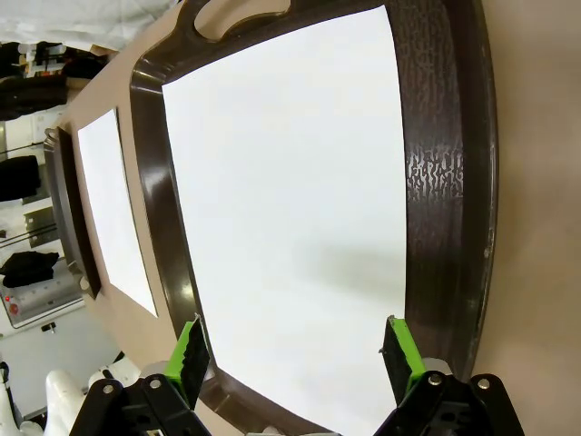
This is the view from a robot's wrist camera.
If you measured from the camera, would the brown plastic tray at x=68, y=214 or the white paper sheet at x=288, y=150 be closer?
The white paper sheet

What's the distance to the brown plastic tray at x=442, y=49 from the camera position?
Roughly 11.8 centimetres

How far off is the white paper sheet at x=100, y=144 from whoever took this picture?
Roughly 42.3 centimetres

